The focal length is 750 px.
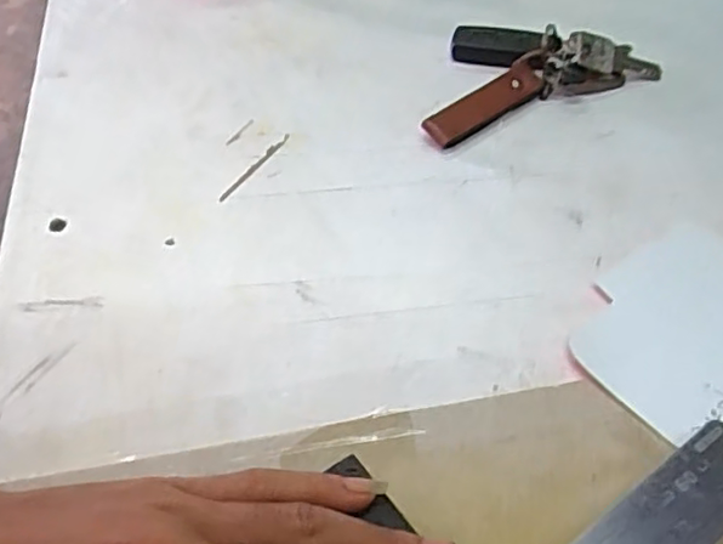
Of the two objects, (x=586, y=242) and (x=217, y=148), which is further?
(x=217, y=148)

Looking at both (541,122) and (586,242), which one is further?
(541,122)

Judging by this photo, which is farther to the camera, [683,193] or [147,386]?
[683,193]

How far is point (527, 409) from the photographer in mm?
301

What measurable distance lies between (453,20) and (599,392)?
285 mm

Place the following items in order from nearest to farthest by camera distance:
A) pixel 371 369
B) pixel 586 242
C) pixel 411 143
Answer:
pixel 371 369
pixel 586 242
pixel 411 143

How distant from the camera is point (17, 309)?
1.147 feet

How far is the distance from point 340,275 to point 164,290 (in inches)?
3.28

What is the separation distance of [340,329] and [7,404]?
0.468 feet

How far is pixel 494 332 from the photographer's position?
33.1 cm

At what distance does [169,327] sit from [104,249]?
0.07 meters

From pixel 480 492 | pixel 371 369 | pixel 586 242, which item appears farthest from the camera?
pixel 586 242

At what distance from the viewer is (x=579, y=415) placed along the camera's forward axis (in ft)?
0.98

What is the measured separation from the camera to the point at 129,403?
12.37 inches

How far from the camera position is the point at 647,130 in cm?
42.0

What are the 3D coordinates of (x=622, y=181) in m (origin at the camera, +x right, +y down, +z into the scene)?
(0.135, -0.047, 0.391)

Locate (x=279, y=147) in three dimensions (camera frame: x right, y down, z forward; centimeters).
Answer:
(-4.6, -7.0, 42.2)

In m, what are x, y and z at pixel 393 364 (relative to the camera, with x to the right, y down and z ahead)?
(0.014, 0.039, 0.320)

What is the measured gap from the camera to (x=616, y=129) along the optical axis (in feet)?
1.39

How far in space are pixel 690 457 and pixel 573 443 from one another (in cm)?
4.3

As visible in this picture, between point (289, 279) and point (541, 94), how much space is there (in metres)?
0.19

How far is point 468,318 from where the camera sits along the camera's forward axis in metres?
0.34

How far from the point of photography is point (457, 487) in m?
0.28
